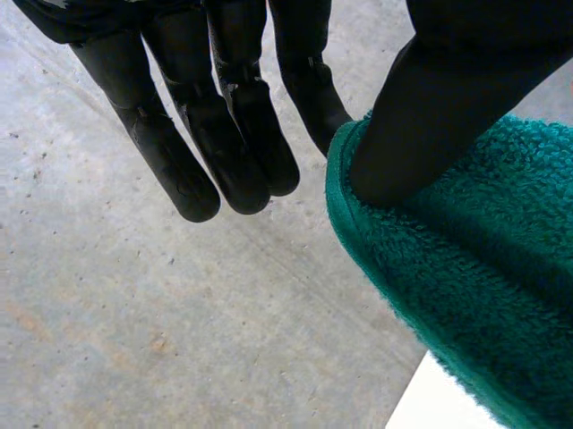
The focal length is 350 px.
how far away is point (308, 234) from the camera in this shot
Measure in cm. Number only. 68.4
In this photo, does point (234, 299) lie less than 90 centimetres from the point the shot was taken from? yes
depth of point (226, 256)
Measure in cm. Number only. 64.5
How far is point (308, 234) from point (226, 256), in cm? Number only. 16.1
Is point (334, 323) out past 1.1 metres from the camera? no
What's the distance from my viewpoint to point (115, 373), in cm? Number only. 57.3
